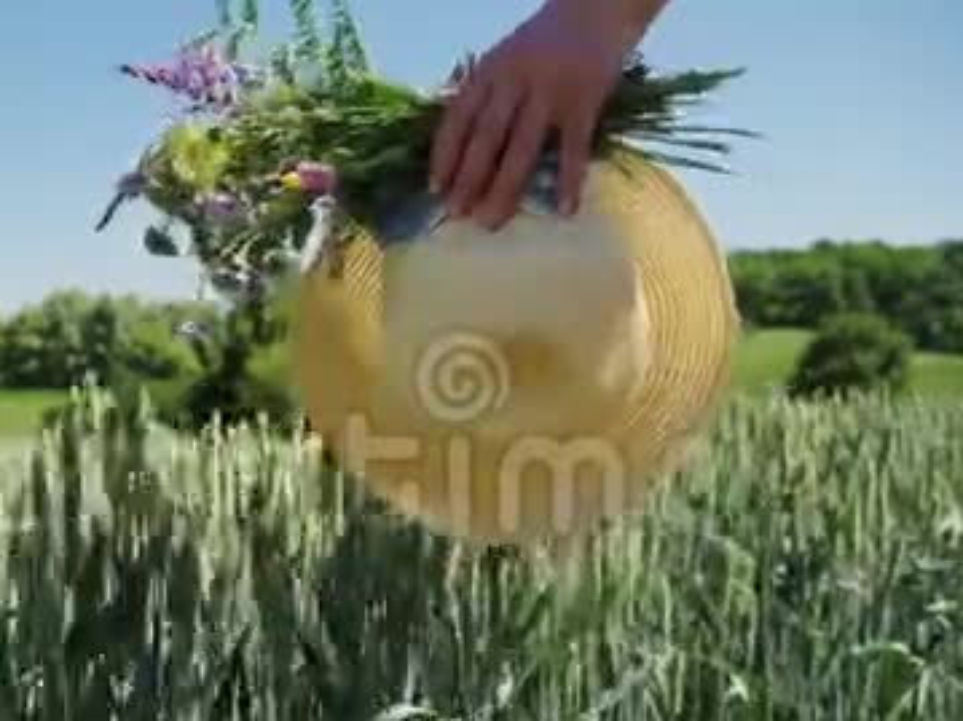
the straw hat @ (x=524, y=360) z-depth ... 2.19 m
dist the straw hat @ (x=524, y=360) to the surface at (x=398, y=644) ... 0.43 m
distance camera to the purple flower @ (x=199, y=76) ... 2.62 m
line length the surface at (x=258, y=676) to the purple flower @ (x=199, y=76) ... 0.55 m
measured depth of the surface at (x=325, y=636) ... 2.49 m
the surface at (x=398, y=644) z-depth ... 2.54 m
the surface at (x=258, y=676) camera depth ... 2.42 m
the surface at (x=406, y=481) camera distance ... 2.30 m
